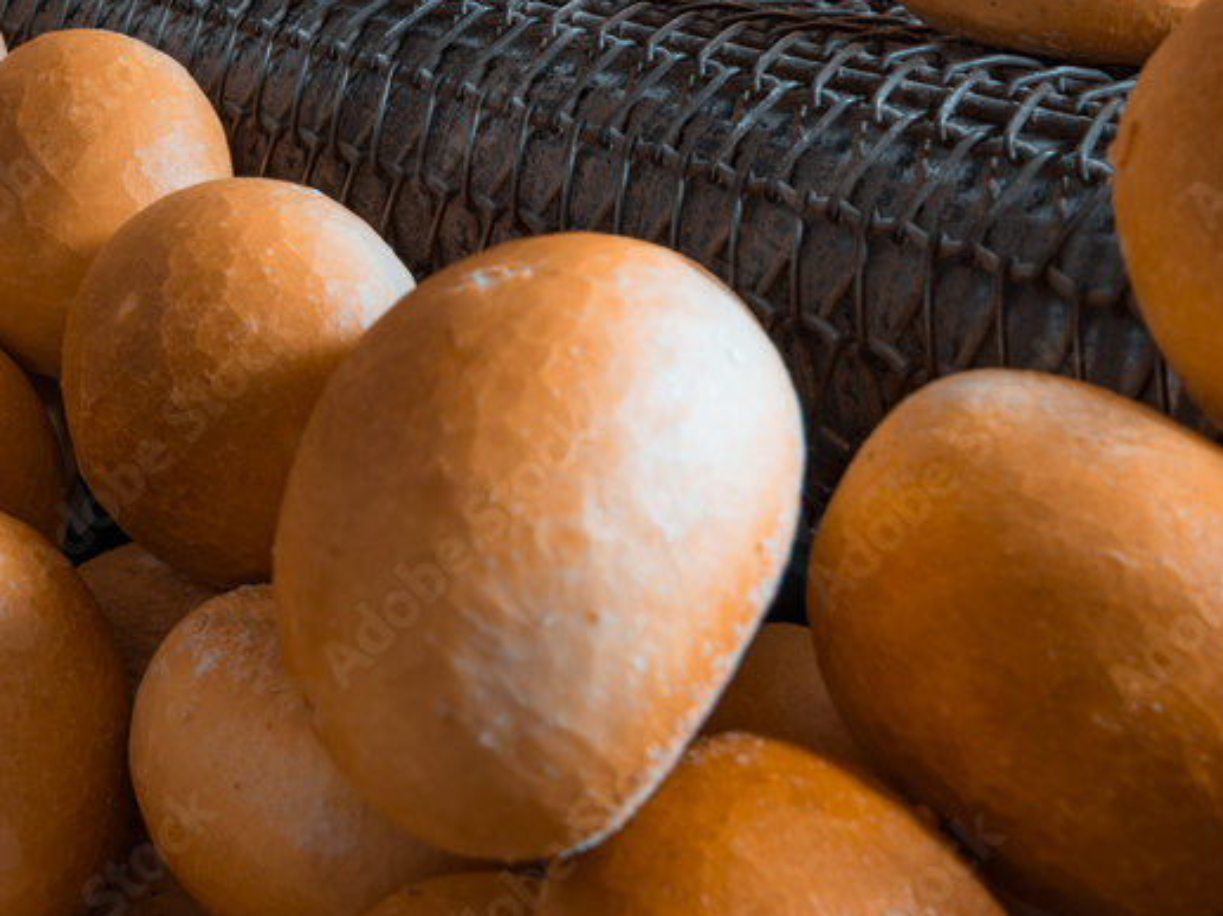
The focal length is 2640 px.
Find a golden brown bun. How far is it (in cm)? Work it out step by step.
Pixel: (535, 538)
Edges: (422, 836), (649, 244)
Size in pixels = sqrt((649 - 422)^2 + (836 - 244)^2) = 634 px
Physical size ≈ 12.5 cm
Distance = focal length * physical size / size in pixels = 2640 * 12.5 / 634 = 52.1 cm
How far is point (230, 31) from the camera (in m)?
0.80
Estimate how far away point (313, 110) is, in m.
0.77
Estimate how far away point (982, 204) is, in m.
0.60
